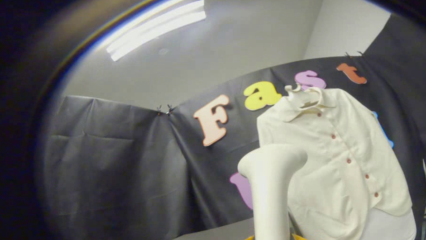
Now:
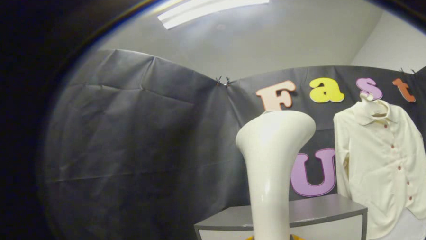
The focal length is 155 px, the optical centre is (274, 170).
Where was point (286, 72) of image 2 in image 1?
[222, 86]
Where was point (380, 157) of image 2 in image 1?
[317, 154]
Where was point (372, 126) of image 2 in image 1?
[302, 120]
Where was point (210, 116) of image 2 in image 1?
[151, 148]
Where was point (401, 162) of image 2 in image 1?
[349, 153]
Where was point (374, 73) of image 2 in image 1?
[315, 64]
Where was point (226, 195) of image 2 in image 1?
[178, 224]
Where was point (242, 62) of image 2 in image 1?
[190, 85]
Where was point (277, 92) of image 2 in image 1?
[213, 110]
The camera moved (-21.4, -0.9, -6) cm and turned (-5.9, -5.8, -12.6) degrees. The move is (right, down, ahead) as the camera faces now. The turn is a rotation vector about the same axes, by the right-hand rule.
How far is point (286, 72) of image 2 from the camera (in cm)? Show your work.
In image 1: (222, 86)
Lens distortion: too large to triangulate
Depth by eye ≈ 93.5 cm
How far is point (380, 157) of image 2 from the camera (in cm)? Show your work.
In image 1: (317, 154)
Lens distortion: too large to triangulate
Depth by eye ≈ 49.4 cm
